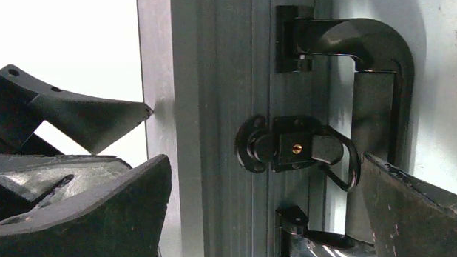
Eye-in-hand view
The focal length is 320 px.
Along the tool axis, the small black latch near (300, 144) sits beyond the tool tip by 24 millimeters.
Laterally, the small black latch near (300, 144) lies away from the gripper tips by 21 millimeters to the right.
